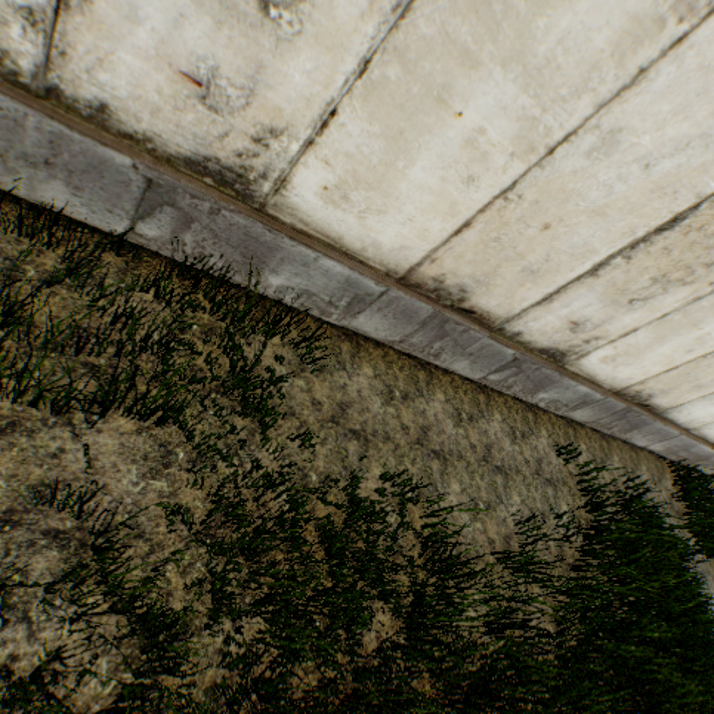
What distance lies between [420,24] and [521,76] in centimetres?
61

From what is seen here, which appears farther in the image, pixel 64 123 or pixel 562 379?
pixel 562 379

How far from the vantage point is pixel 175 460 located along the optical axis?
2.92 m

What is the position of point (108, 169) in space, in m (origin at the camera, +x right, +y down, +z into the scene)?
(-1.43, -1.06, 2.87)

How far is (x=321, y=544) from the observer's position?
3.14m

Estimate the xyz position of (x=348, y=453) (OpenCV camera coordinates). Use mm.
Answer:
(-71, 805, 3839)

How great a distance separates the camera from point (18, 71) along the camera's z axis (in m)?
2.45

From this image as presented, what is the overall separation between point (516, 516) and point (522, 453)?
2.98 feet

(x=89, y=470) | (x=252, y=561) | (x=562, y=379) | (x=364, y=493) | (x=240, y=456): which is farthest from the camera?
(x=562, y=379)

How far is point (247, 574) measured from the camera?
2806mm

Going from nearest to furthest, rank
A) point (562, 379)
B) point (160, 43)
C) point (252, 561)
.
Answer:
point (160, 43), point (252, 561), point (562, 379)

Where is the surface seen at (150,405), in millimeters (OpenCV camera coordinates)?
(-1222, 300, 2799)

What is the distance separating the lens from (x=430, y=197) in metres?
3.22

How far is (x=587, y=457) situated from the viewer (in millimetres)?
6598

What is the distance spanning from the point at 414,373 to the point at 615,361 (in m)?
2.29

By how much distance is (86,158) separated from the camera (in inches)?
110

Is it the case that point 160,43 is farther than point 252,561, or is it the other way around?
point 252,561

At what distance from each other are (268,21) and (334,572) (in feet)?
10.2

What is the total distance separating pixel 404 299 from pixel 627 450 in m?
5.84

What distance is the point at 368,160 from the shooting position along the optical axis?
2971 mm

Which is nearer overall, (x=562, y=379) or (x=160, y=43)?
(x=160, y=43)

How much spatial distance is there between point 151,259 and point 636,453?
794cm

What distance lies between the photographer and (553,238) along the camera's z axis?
361 cm
